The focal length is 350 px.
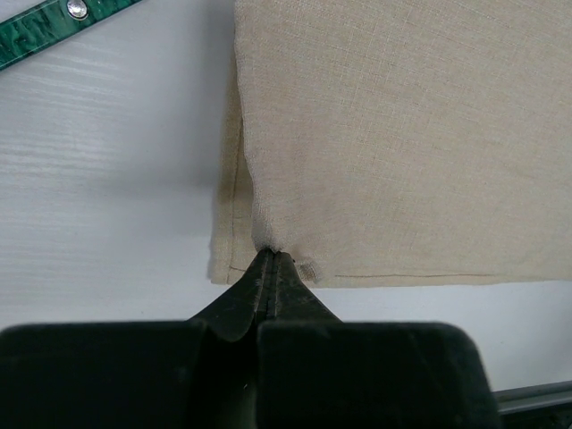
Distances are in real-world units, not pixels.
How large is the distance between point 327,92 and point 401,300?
0.172 meters

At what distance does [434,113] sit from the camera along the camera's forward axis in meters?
0.199

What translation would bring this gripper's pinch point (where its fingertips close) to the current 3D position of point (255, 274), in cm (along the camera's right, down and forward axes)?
(-0.5, 0.1, -3.8)

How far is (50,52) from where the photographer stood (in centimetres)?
13.5

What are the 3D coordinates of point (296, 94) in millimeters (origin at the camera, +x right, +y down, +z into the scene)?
(4, -62, 172)

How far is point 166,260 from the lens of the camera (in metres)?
0.193

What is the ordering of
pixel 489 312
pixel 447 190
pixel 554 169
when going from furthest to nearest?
pixel 489 312
pixel 554 169
pixel 447 190

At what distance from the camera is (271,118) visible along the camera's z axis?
173 mm

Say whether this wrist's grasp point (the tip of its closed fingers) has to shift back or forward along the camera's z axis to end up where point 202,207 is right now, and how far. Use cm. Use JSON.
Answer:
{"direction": "forward", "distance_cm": 3.5}

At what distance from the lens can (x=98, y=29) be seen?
5.36 inches

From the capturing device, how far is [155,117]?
0.157 m

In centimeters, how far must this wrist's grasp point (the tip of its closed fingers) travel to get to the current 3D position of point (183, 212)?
6.3

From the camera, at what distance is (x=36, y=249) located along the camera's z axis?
6.65 inches

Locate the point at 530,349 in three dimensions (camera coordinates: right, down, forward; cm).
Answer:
(26.1, 14.1, 37.3)

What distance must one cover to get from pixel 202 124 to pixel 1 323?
5.83 inches

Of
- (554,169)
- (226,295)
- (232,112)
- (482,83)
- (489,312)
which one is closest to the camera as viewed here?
(226,295)

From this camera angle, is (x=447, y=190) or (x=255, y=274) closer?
(x=255, y=274)

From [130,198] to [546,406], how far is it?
0.556 meters

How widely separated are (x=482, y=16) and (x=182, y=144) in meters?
0.168

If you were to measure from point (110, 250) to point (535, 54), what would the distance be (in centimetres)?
26.2

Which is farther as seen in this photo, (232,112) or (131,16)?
(232,112)

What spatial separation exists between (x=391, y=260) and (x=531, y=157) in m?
0.119

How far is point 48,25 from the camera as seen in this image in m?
0.127

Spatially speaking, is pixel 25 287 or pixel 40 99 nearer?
pixel 40 99

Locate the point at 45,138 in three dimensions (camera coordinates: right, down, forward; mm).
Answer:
(-104, -35, 148)

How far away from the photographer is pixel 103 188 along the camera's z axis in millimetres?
165

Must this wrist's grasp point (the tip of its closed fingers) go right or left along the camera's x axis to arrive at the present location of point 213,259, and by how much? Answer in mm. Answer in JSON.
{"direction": "left", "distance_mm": 38}
